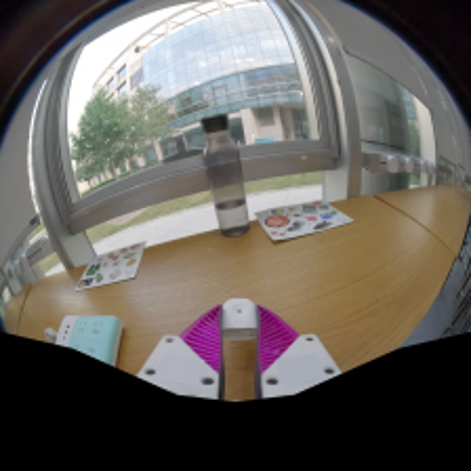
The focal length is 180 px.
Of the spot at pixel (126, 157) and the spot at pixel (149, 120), the spot at pixel (149, 120) is higher.
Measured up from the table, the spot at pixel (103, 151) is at 280 mm.
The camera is 201 mm above the table.
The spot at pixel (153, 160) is 191 mm above the table.
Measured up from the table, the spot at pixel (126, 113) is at 369 mm.
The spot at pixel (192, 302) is 0 mm above the table.
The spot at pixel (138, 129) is 298 mm above the table.
